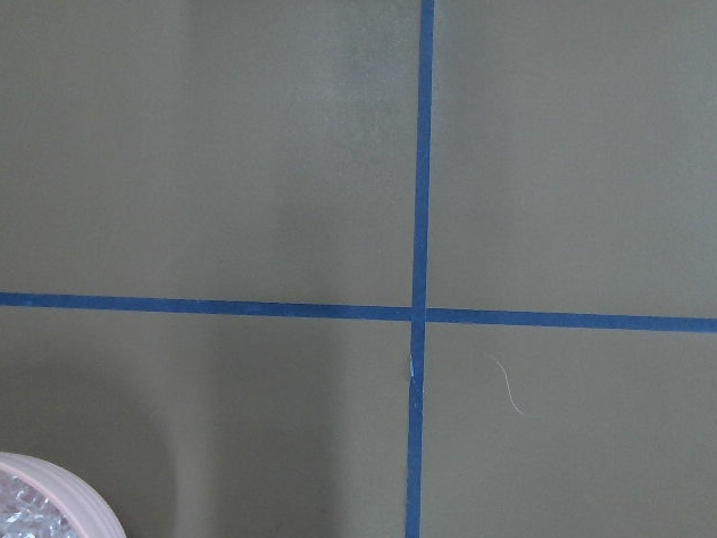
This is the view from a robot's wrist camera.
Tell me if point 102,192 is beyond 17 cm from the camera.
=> yes
